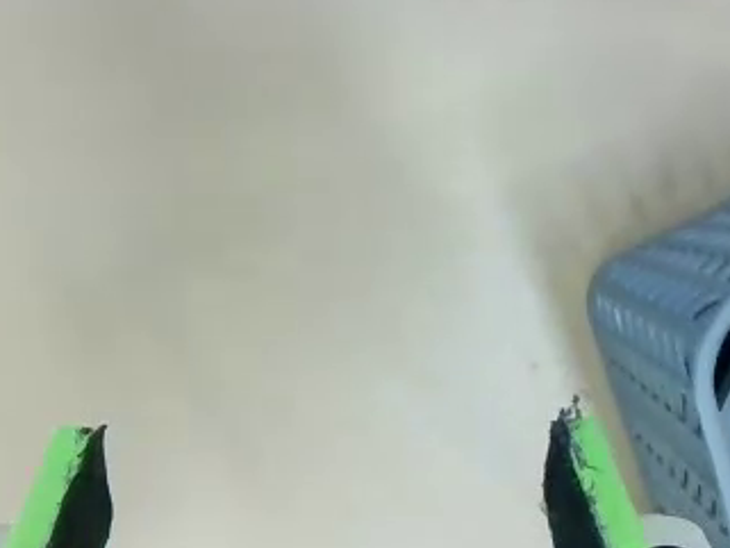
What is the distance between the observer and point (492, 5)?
11.74 inches

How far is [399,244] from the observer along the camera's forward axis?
1.017 ft

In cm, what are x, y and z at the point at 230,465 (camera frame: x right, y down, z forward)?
(-5.3, 7.7, 32.0)

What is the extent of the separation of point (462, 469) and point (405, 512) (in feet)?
0.096

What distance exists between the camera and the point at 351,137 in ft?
0.994

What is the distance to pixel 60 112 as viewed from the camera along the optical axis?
0.972 feet

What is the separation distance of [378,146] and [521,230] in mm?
64

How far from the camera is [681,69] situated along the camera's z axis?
30.5 cm

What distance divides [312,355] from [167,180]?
8.7 cm

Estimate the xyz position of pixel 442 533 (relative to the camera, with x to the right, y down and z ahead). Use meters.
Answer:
(0.032, 0.108, 0.329)

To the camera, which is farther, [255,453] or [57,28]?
[255,453]

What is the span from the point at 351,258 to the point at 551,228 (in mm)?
78

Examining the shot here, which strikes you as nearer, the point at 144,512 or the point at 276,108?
the point at 276,108

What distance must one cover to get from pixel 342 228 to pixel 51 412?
14.0cm

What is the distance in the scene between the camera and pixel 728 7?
0.302 metres

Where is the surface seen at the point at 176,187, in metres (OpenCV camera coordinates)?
(-0.071, -0.032, 0.303)

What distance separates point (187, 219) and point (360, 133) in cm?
7.3

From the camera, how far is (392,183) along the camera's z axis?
306 mm

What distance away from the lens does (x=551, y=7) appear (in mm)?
299

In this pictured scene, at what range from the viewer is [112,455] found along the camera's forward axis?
1.041 feet
